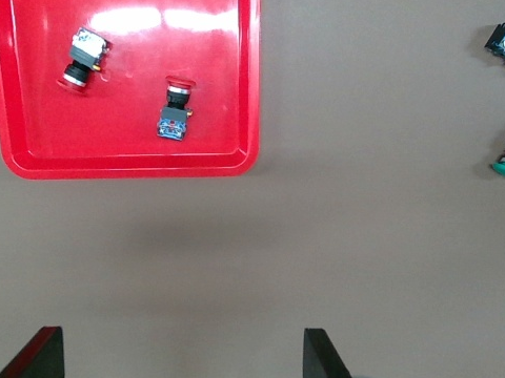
Question: how far ahead of the gripper tips is the red tray near 176,16 along its axis
Give it in centimetres. Number only.
Answer: 37.2

Question: In the gripper's own frame, what is the left/right and up/down move toward the red tray near 176,16? Give it in centimetres. Number only. Use signs: + is left and up.
Answer: (3.4, 24.2)

